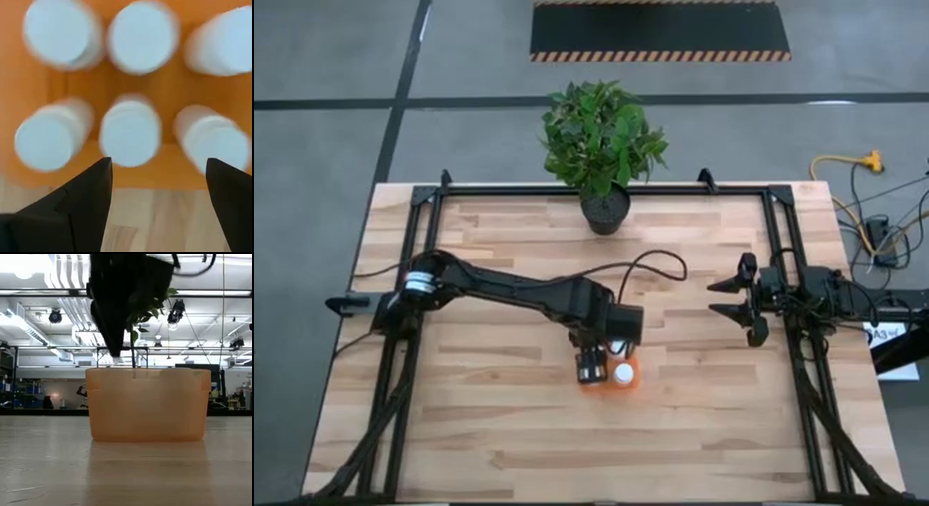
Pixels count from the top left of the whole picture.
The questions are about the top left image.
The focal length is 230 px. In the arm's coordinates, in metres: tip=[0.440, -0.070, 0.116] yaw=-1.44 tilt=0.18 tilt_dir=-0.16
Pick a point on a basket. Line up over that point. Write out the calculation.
Basket: at (6, 105)
Going straight down, the gripper lands at: (152, 147)
Gap right in the picture ~ -0.134 m
Gap up in the picture ~ 0.022 m
Picture right, in the arm's axes = (cos(yaw), sin(yaw)) = (cos(-1.44), sin(-1.44)) = (0.130, -0.991)
Picture up, in the arm's axes = (-sin(yaw), cos(yaw)) = (0.991, 0.130)
Move = gap right * picture right + gap up * picture up = -0.134 * (0.130, -0.991) + 0.022 * (0.991, 0.130) = (0.004, 0.136) m
Target = tip + move = (0.440, -0.070) + (0.004, 0.136) = (0.444, 0.066) m
Length of the move = sqrt(0.004**2 + 0.136**2) = 0.136 m
Lined up before the move (within 0.02 m)? 0.136 >= 0.02, so no
